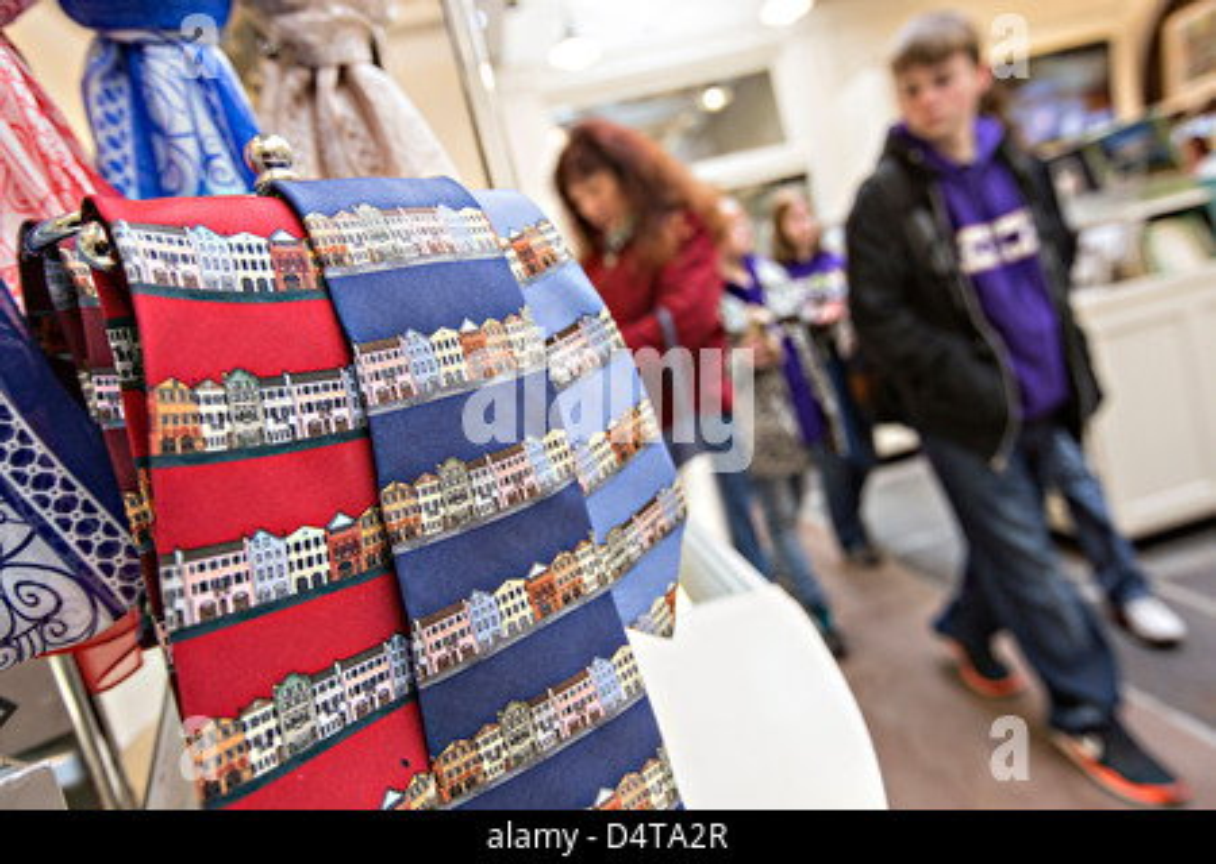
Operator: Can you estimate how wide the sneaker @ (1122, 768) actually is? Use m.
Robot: 0.09
